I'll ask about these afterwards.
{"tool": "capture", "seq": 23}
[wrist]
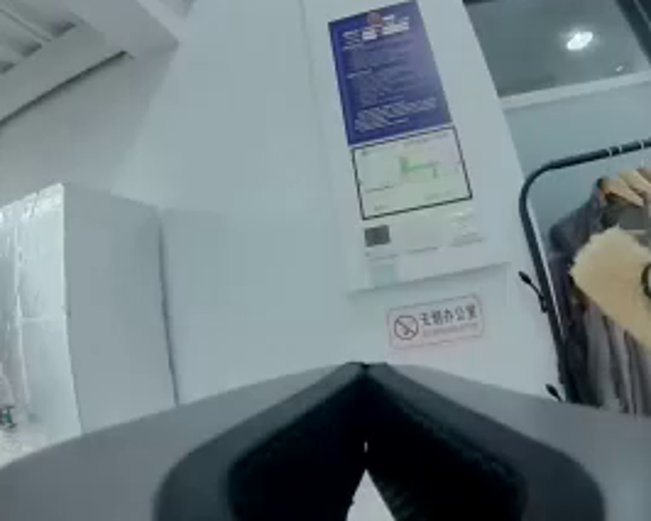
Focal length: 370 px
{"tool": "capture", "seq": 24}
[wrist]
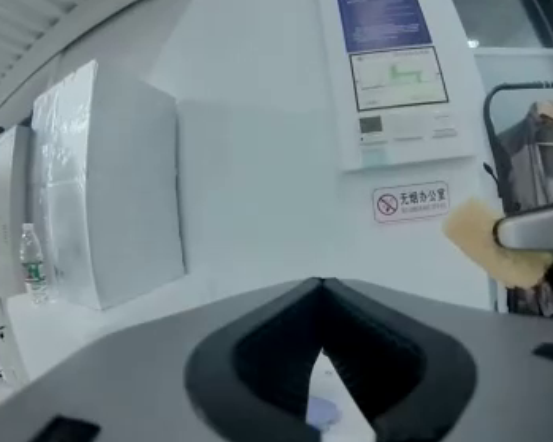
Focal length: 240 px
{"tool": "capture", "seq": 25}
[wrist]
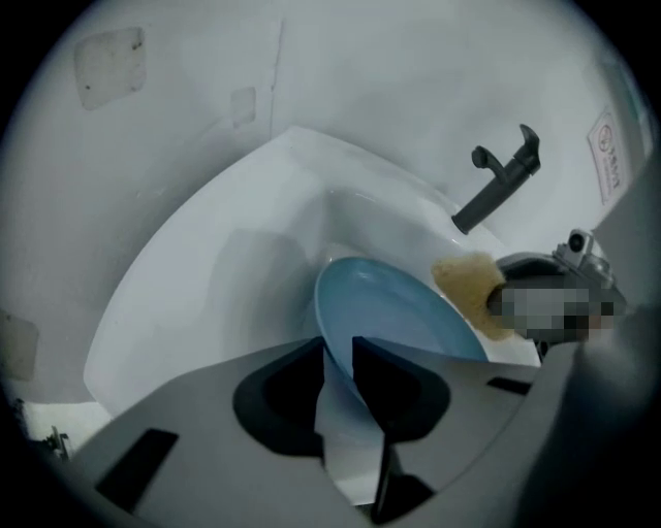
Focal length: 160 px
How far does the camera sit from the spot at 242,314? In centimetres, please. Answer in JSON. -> {"estimate_cm": 9.2}
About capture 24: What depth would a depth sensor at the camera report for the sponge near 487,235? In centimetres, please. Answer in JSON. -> {"estimate_cm": 15.0}
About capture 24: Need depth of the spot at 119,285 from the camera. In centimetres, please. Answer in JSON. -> {"estimate_cm": 61.3}
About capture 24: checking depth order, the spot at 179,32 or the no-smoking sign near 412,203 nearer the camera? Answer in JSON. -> {"estimate": "no-smoking sign near 412,203"}
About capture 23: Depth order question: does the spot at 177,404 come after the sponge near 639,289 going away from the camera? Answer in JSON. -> {"estimate": true}
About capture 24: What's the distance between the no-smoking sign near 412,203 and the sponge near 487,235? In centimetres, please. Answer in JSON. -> {"estimate_cm": 57.8}
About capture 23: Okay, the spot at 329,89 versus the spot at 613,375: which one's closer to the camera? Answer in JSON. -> {"estimate": "spot at 613,375"}
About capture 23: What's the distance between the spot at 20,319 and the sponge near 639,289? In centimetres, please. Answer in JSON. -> {"estimate_cm": 122.7}
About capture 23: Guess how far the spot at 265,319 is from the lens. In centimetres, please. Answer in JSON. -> {"estimate_cm": 108.1}
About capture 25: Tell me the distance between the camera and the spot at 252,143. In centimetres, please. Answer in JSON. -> {"estimate_cm": 21.4}
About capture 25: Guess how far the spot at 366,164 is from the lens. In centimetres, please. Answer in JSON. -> {"estimate_cm": 22.2}
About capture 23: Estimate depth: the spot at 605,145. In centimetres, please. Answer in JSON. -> {"estimate_cm": 110.0}
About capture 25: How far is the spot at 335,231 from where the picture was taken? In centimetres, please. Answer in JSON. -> {"estimate_cm": 23.4}
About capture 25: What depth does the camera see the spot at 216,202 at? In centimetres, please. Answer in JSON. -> {"estimate_cm": 11.2}
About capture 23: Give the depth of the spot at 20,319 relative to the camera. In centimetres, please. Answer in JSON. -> {"estimate_cm": 86.7}
